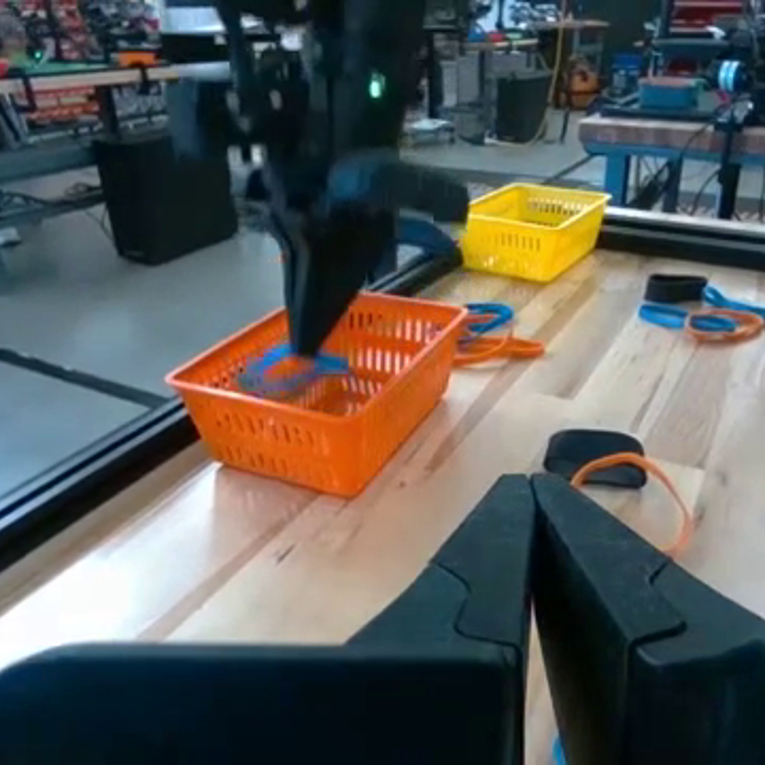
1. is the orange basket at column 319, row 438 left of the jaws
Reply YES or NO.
YES
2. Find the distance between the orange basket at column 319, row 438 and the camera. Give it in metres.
0.329
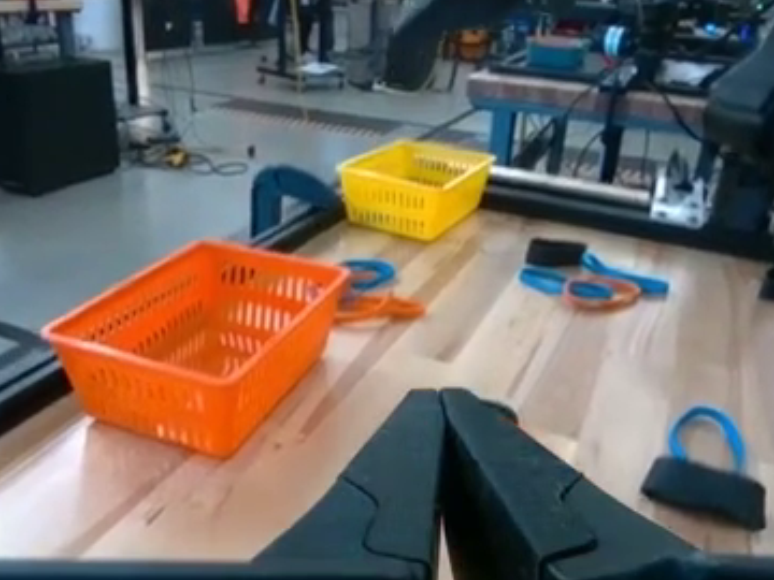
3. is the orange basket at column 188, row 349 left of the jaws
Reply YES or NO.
YES
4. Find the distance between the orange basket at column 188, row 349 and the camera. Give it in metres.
0.452
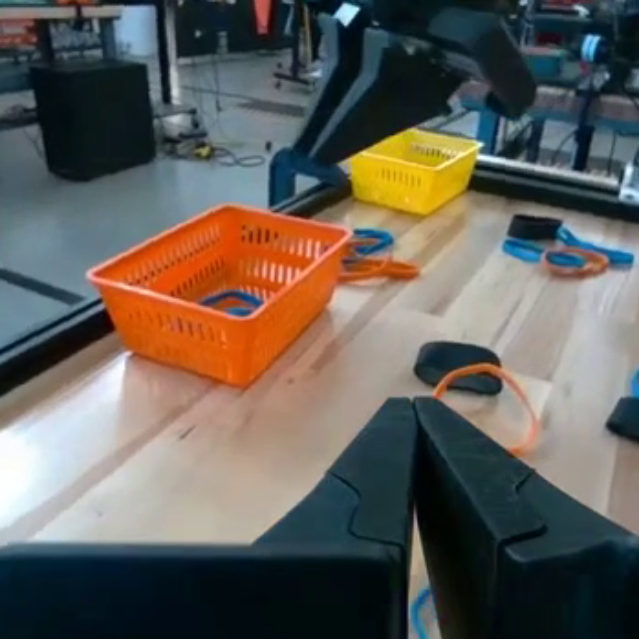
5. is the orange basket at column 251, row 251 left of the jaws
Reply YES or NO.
YES
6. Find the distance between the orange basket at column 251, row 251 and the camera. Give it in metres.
0.463
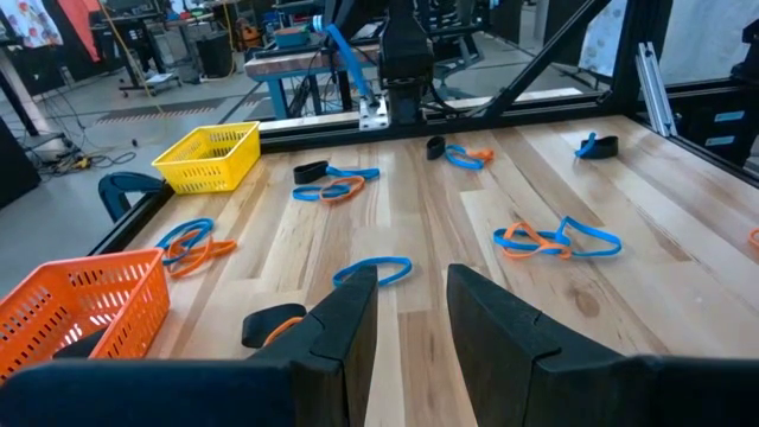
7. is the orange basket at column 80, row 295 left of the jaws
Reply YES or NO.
YES
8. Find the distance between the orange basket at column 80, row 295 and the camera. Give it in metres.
0.352
